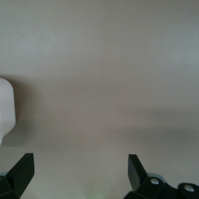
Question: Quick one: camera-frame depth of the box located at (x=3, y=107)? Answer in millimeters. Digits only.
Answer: 458

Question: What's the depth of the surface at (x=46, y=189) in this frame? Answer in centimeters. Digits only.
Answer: 63.5

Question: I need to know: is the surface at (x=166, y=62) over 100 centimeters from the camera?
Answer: no

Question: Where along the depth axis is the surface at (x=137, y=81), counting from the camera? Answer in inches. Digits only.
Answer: 21.7

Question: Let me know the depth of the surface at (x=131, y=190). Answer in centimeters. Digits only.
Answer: 63.2

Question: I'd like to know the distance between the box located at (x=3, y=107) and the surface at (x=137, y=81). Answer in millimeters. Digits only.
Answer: 433

